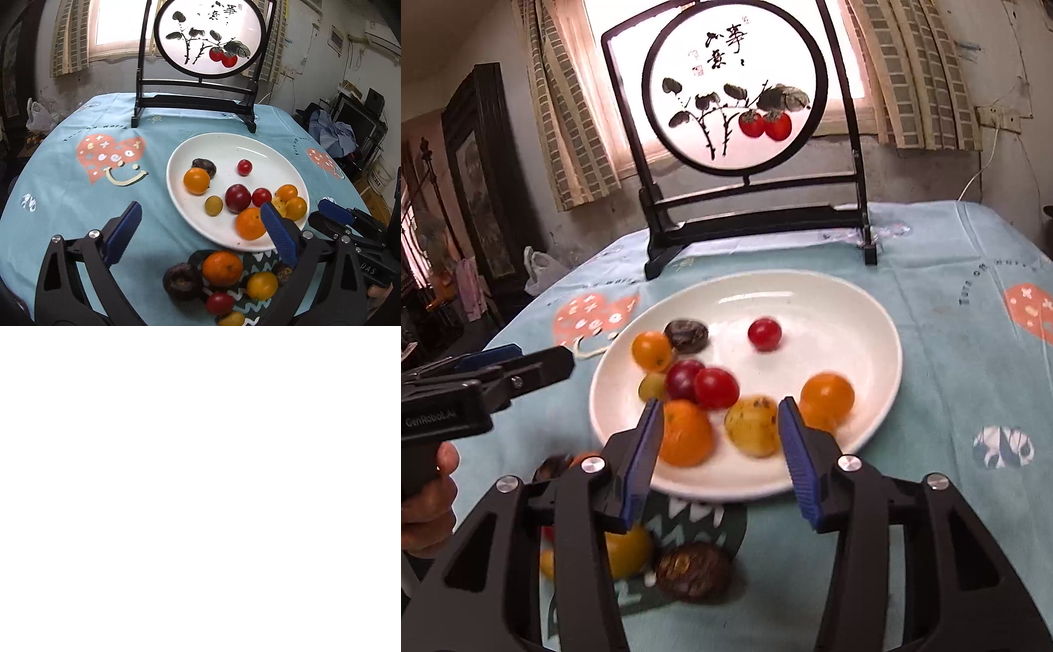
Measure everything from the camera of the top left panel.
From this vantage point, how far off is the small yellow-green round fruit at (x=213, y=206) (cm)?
19.9
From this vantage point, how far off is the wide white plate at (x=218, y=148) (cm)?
32.8
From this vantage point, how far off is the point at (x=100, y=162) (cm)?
24.5
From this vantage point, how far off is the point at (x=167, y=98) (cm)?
41.6
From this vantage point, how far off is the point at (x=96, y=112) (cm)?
39.2
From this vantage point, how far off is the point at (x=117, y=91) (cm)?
89.5
